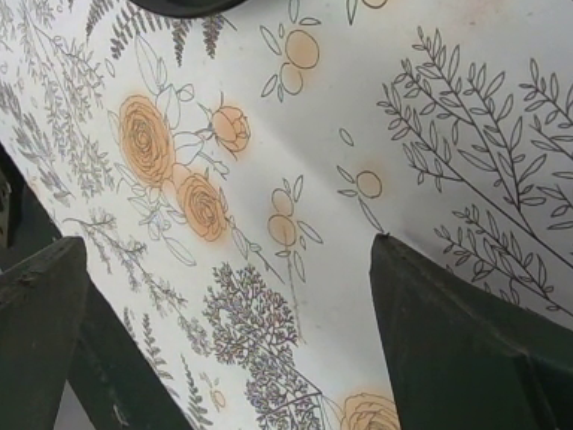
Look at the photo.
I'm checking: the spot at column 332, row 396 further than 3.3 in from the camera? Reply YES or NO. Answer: YES
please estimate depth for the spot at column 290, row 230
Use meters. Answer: 0.196 m, roughly.
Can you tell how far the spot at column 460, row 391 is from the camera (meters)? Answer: Its depth is about 0.095 m.
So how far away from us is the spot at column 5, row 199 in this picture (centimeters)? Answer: About 37.0 cm.
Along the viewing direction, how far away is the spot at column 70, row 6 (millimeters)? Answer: About 250 mm.
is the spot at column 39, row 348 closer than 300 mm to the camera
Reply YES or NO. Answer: YES
